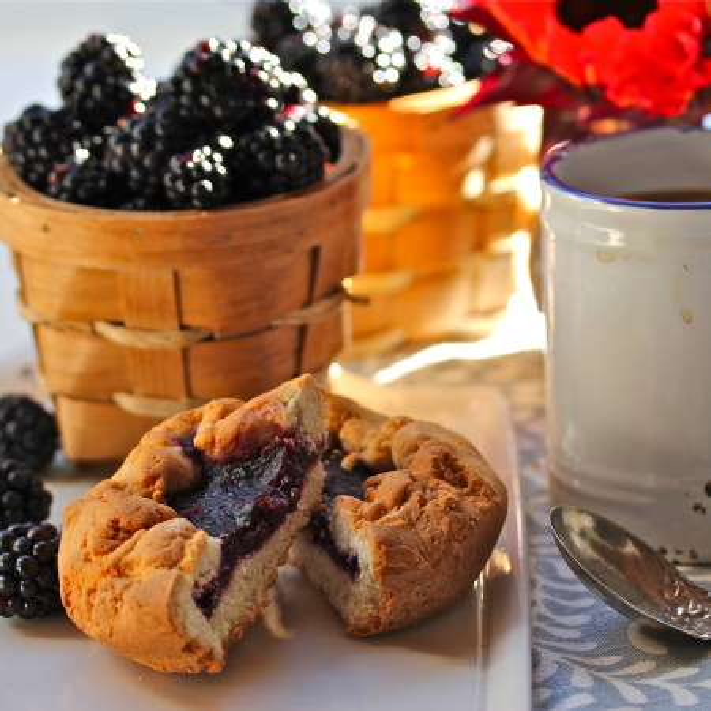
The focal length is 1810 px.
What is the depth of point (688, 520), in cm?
44.2
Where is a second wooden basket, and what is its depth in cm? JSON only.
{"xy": [441, 210], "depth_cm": 55.2}
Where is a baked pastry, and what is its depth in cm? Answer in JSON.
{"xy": [195, 528], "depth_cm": 40.8}
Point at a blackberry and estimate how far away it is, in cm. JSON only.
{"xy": [225, 86], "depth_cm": 46.7}
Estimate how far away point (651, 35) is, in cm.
46.8
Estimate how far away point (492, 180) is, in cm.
56.2
